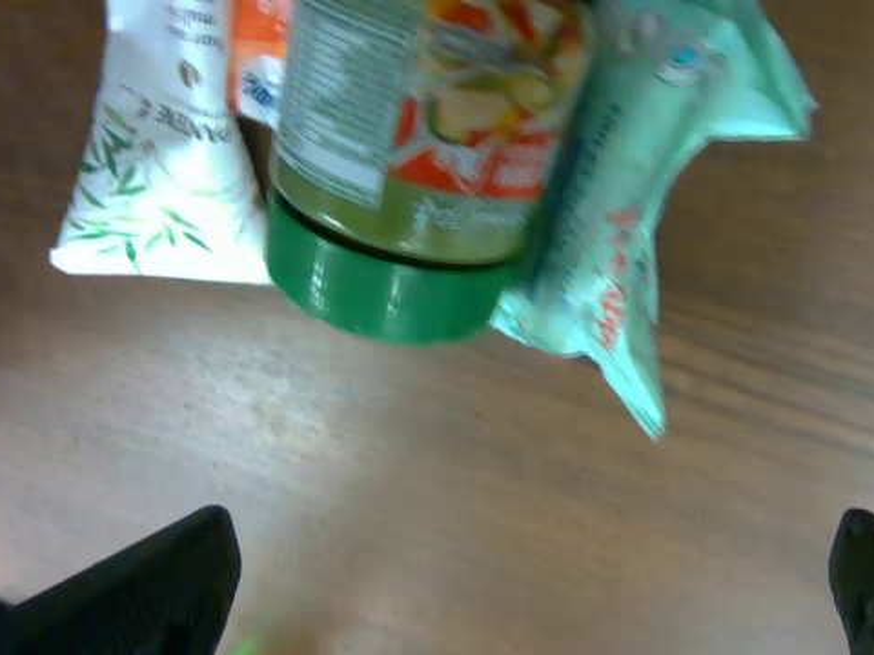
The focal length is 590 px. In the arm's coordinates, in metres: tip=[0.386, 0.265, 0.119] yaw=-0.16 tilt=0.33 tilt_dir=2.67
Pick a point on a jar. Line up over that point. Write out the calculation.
Jar: at (421, 164)
Spot straight below the gripper: (615, 366)
Error right in the picture ≈ -0.036 m
Error up in the picture ≈ 0.056 m
Picture right, in the arm's axes = (cos(yaw), sin(yaw)) = (cos(-0.16), sin(-0.16)) = (0.987, -0.159)
Picture up, in the arm's axes = (-sin(yaw), cos(yaw)) = (0.159, 0.987)
Move = error right × picture right + error up × picture up = -0.036 × (0.987, -0.159) + 0.056 × (0.159, 0.987) = (-0.027, 0.061) m
Goal = tip + move = (0.386, 0.265) + (-0.027, 0.061) = (0.359, 0.326) m
Length of the move = √((-0.027)² + 0.061²) = 0.067 m
Lined up before moving (within 0.02 m)? 0.067 ≥ 0.02, so no
